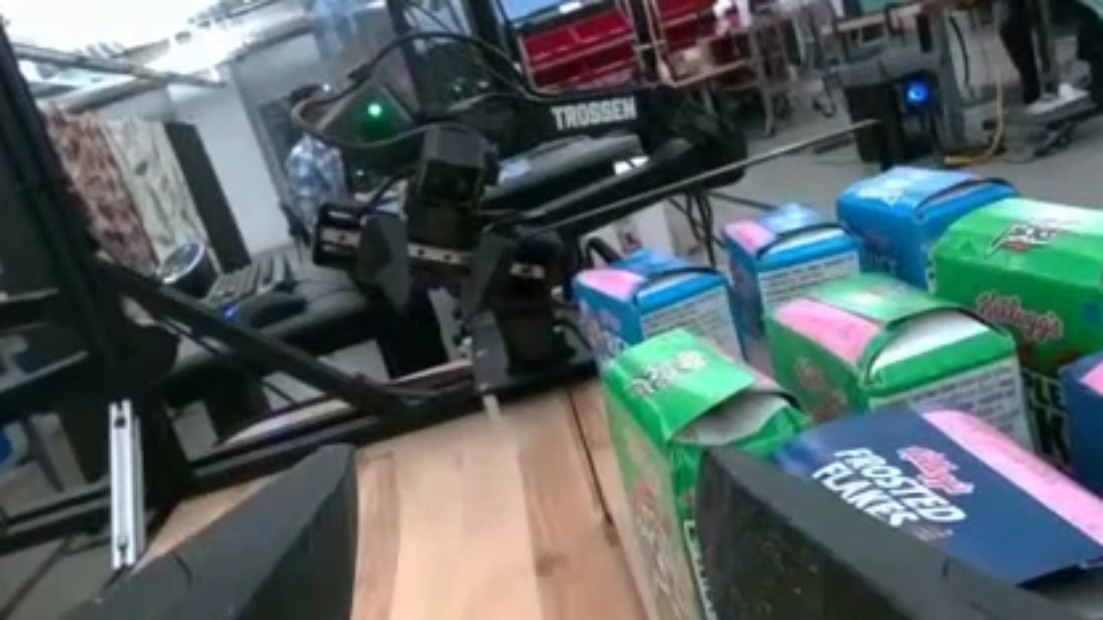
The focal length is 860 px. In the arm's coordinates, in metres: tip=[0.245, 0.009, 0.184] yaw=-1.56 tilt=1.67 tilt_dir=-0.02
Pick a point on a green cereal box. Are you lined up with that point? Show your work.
Green cereal box: at (690, 404)
Spot straight below the gripper: below the image
Error right in the image ≈ 0.038 m
Error up in the image ≈ 0.093 m
Image right, in the arm's axes = (cos(yaw), sin(yaw)) = (cos(-1.56), sin(-1.56)) = (0.011, -1.000)
Image up, in the arm's axes = (-sin(yaw), cos(yaw)) = (1.000, 0.011)
Move = error right · image right + error up · image up = 0.038 · (0.011, -1.000) + 0.093 · (1.000, 0.011) = (0.093, -0.037) m
Target = tip + move = (0.245, 0.009) + (0.093, -0.037) = (0.338, -0.028) m
Distance to move = √(0.093² + (-0.037)²) = 0.100 m
Lined up (within 0.02 m)? 0.100 ≥ 0.02, so no
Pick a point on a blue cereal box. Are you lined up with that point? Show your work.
Blue cereal box: at (897, 210)
Spot straight below the gripper: below the image
Error right in the image ≈ 0.155 m
Error up in the image ≈ 0.227 m
Image right, in the arm's axes = (cos(yaw), sin(yaw)) = (cos(-1.56), sin(-1.56)) = (0.011, -1.000)
Image up, in the arm's axes = (-sin(yaw), cos(yaw)) = (1.000, 0.011)
Move = error right · image right + error up · image up = 0.155 · (0.011, -1.000) + 0.227 · (1.000, 0.011) = (0.229, -0.153) m
Target = tip + move = (0.245, 0.009) + (0.229, -0.153) = (0.474, -0.144) m
Distance to move = √(0.229² + (-0.153)²) = 0.275 m
Lined up (within 0.02 m)? 0.275 ≥ 0.02, so no
